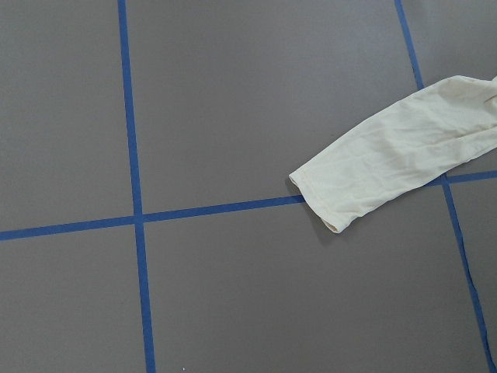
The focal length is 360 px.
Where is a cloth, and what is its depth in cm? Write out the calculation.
Position in the image: (436, 130)
Opposite edges: (383, 110), (423, 183)
Apparent span = √((423 - 383)² + (183 - 110)²) = 83 px
True span ≈ 11.2 cm
Distance = focal length · true span / apparent span = 360 · 11.2 / 83 = 48.6 cm
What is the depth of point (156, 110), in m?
0.456
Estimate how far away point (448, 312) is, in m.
0.445
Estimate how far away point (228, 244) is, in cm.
43.1
